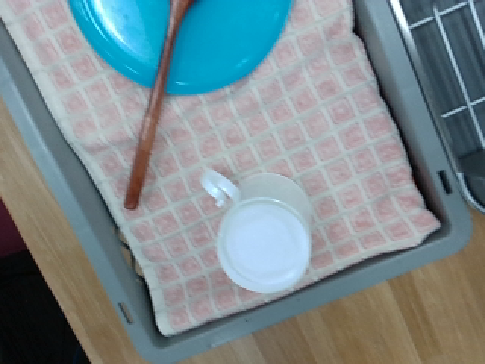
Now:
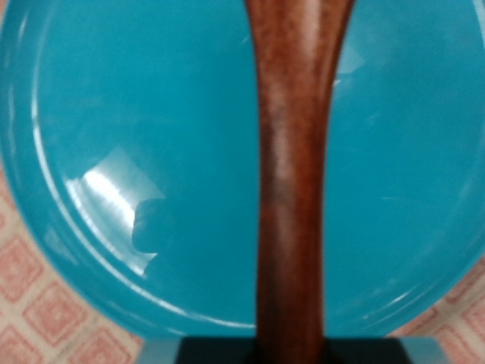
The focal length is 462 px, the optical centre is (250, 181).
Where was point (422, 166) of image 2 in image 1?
[237, 33]
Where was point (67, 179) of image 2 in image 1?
out of view
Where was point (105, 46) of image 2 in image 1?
out of view
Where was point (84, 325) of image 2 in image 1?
[81, 52]
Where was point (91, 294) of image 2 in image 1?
[88, 38]
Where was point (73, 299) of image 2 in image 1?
[79, 40]
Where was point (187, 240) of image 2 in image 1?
[134, 30]
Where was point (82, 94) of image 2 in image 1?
out of view
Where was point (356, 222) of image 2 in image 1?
[205, 47]
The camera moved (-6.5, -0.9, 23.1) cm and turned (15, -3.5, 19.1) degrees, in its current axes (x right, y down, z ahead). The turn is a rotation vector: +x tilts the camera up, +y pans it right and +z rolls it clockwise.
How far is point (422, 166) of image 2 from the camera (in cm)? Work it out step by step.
Match in image 1: (237, 33)
Lens distortion: small
Corrected for the turn = (237, 33) rotated by (-15, 3.5, -19.1) degrees = (239, 164)
Parallax in x = 239 - 422 = -183 px
Pixels from centre = 239 - 250 = -11 px
Depth = (focal length × move right - pixels from centre × move ahead) / parallax = (462 × (-6.5) - (-11) × 23.1) / (-183) = (-3003 - (-254.1)) / (-183) = -2748.9 / (-183) = 15.0 cm
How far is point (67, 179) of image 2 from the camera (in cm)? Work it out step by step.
Match in image 1: out of view, so can't triangulate
Depth ≈ 16.0 cm
